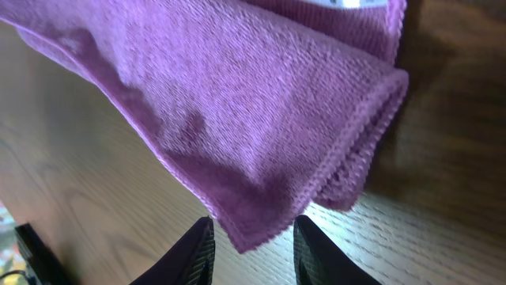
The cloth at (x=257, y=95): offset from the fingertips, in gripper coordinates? Right by 0.3 cm / up by 4.5 cm / forward by 2.9 cm.
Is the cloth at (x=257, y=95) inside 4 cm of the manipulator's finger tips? No.
